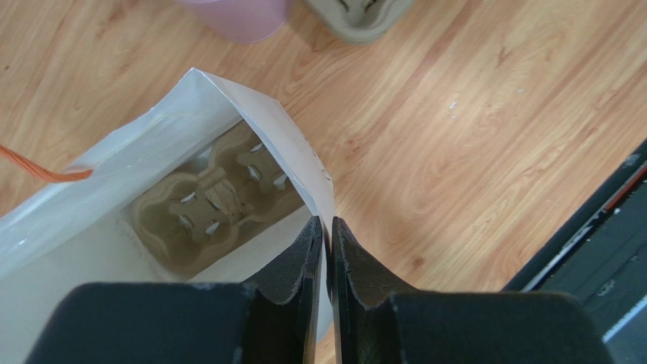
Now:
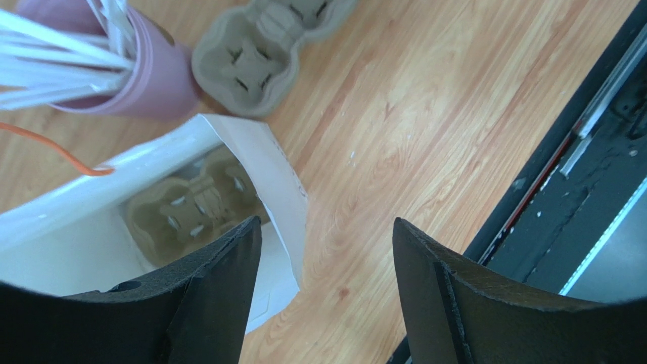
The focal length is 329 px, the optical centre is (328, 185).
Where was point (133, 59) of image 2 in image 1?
out of view
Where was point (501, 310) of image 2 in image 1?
on the gripper
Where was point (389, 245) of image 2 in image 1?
[477, 214]
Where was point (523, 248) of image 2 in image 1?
[625, 233]
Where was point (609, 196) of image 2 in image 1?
out of view
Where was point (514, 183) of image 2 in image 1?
[627, 158]
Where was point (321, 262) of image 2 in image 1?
[399, 226]
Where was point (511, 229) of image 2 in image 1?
[616, 210]
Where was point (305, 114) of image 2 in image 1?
[405, 50]
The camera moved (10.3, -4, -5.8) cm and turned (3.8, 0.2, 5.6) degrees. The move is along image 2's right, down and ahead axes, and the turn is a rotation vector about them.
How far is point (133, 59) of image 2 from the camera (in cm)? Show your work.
Same point in image 1: out of view, so can't triangulate
Depth ~ 33.2 cm
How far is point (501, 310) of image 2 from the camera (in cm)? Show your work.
Same point in image 1: it moves with the camera, so can't triangulate
Depth ~ 5.6 cm
